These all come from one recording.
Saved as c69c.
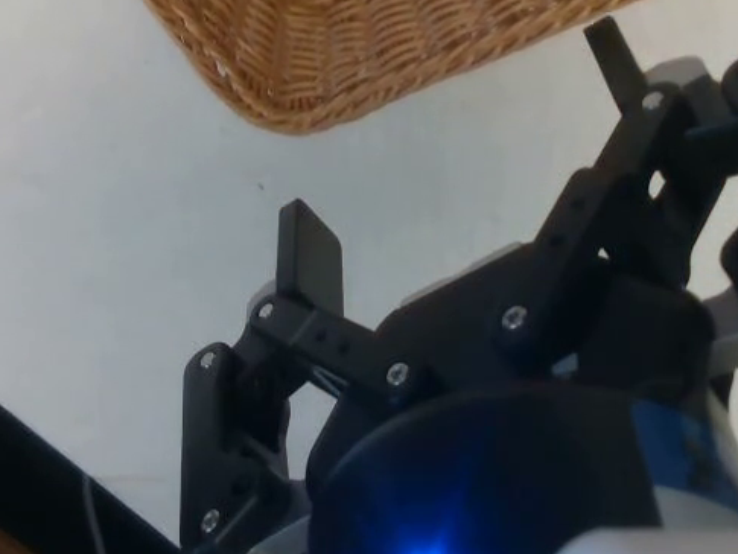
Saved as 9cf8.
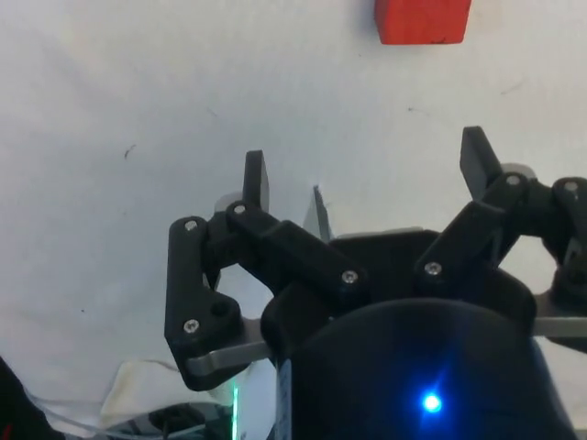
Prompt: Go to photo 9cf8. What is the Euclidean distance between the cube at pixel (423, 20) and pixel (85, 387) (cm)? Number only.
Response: 56.4

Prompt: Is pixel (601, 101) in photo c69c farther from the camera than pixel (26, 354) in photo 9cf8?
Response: No

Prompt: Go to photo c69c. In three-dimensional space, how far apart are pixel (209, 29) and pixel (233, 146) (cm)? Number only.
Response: 12.2

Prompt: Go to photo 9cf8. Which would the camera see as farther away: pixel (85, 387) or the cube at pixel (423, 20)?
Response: pixel (85, 387)

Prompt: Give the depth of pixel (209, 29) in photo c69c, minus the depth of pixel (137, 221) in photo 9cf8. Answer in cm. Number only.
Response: -11.5

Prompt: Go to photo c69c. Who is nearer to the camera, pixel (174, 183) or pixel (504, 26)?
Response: pixel (504, 26)

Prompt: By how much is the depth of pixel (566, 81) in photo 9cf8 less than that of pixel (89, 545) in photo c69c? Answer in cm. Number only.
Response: 48.9

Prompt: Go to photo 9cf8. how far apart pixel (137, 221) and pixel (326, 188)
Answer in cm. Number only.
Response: 17.4

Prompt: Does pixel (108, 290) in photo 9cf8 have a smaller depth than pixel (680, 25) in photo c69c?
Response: No

